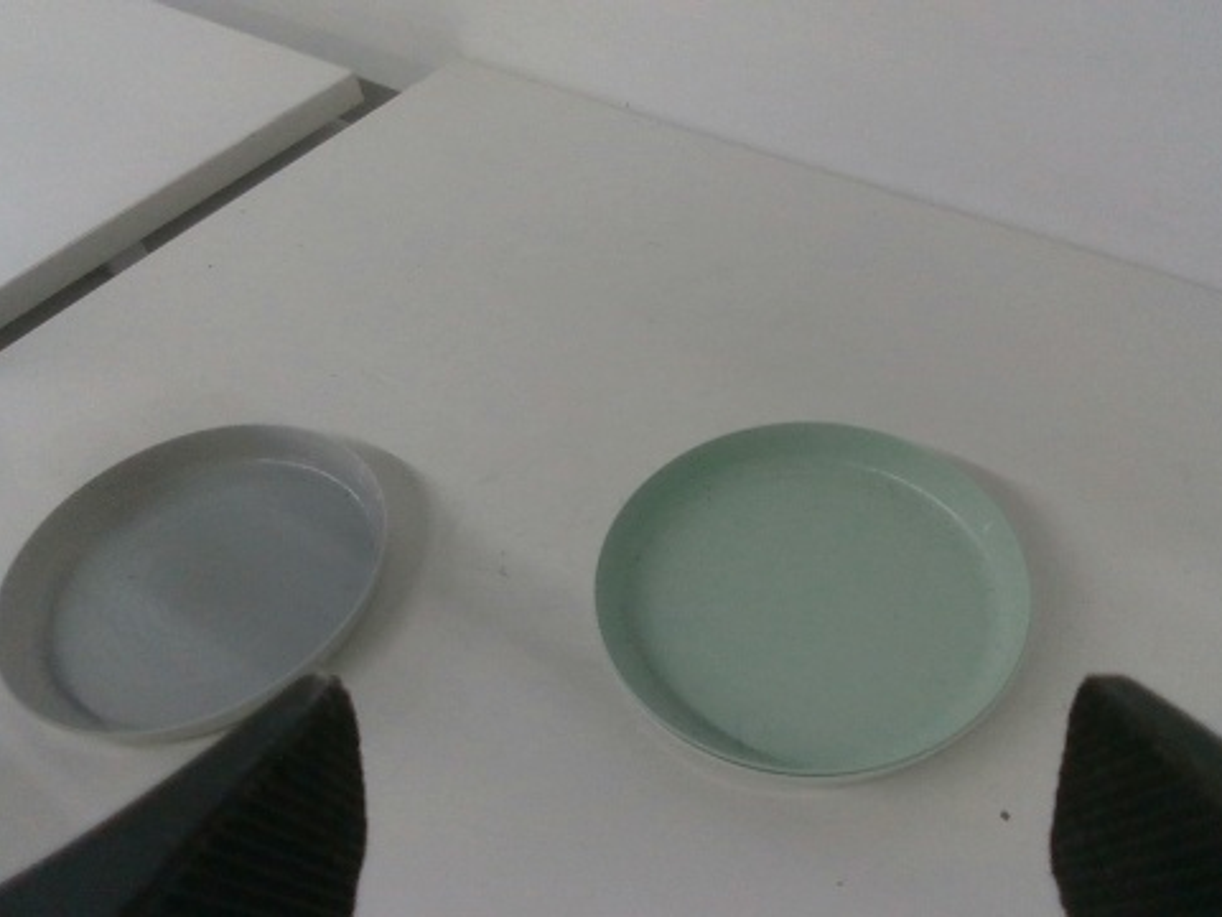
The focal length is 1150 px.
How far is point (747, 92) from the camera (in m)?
0.73
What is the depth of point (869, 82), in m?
0.67
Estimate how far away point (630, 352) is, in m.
0.64
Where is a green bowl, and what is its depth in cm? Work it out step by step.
Position in the image: (810, 587)
Endpoints: (596, 599), (1029, 599)
Apparent size = 1029 − 596 = 433 px
Actual size ≈ 18.3 cm
Distance = focal length × actual size / apparent size = 1150 × 18.3 / 433 = 48.6 cm
